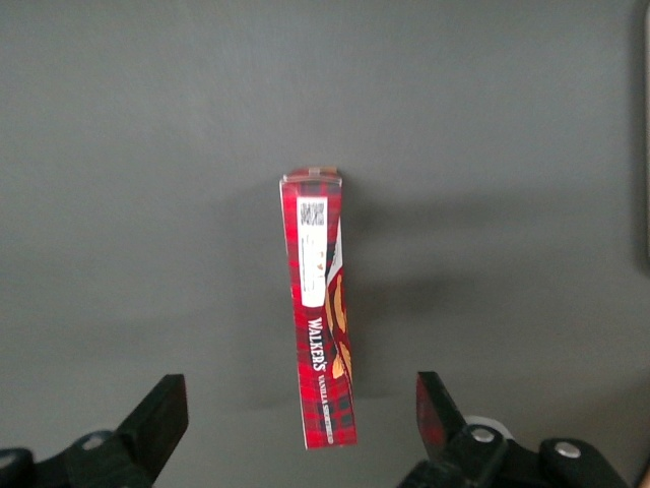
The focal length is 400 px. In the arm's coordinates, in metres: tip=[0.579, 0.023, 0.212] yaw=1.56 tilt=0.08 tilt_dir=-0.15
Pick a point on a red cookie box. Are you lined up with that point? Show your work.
Red cookie box: pixel (320, 316)
Spot straight below the gripper: (310, 292)
Offset right in the image ~ 0.006 m
Offset up in the image ~ -0.018 m
Image right, in the arm's axes = (cos(yaw), sin(yaw)) = (cos(1.56), sin(1.56)) = (0.011, 1.000)
Image up, in the arm's axes = (-sin(yaw), cos(yaw)) = (-1.000, 0.011)
Move = offset right * image right + offset up * image up = 0.006 * (0.011, 1.000) + (-0.018) * (-1.000, 0.011) = (0.018, 0.006) m
New position = tip + move = (0.579, 0.023) + (0.018, 0.006) = (0.597, 0.029) m
Distance to move = sqrt(0.018**2 + 0.006**2) = 0.019 m
Lined up (within 0.02 m)? 0.019 < 0.02, so yes
